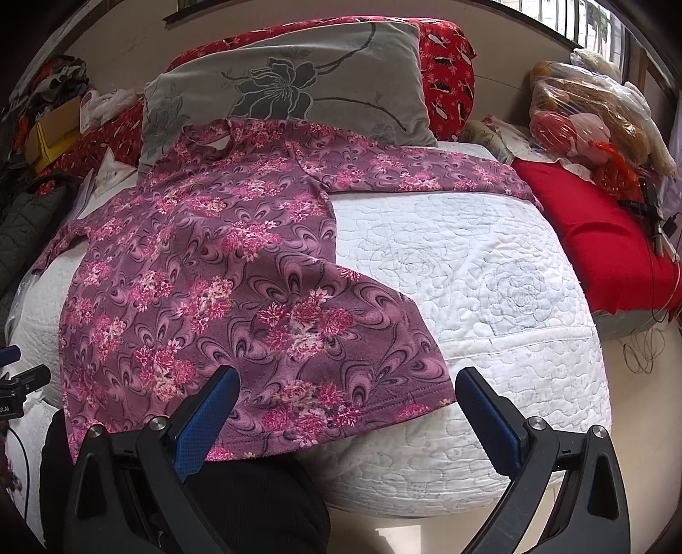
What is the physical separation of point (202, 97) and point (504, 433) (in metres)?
0.630

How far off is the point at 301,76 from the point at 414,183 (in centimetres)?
30.5

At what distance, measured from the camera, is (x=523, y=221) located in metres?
0.312

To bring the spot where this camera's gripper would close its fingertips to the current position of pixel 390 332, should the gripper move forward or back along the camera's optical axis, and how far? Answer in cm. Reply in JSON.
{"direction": "forward", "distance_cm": 7.2}

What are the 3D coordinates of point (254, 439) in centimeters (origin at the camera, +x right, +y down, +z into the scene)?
(-7.1, 11.7, 17.2)

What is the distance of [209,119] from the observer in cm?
38.7

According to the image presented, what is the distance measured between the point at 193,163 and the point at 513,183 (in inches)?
22.55

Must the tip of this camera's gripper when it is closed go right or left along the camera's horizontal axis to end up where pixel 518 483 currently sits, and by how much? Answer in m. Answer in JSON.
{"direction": "right", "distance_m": 0.042}

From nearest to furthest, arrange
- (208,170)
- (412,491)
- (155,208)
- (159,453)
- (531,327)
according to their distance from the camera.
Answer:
(159,453) < (412,491) < (531,327) < (155,208) < (208,170)

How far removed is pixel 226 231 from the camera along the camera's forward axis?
0.237 m

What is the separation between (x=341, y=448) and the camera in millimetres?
183

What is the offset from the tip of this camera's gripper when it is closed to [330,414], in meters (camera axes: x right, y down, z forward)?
(-0.013, 0.057, 0.052)

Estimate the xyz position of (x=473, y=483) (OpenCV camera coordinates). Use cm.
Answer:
(10.1, 15.3, 14.7)

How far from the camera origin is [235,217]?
301 mm

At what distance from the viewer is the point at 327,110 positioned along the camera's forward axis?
39.9cm

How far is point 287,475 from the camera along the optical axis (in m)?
0.177

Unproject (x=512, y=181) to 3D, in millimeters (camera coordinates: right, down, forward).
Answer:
(292, -190, 363)

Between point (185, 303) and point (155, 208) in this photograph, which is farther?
point (155, 208)

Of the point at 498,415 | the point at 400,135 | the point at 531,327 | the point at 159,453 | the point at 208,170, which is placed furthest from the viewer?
the point at 400,135

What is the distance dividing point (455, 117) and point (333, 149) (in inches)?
14.22

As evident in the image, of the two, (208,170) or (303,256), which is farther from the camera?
(208,170)

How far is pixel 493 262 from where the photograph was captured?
0.858 feet

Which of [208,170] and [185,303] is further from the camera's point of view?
[208,170]

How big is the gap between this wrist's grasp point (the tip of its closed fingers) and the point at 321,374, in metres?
0.073

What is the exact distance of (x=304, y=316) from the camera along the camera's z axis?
21.8cm

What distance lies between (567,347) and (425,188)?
0.276 meters

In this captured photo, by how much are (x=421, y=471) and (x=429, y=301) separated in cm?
15.0
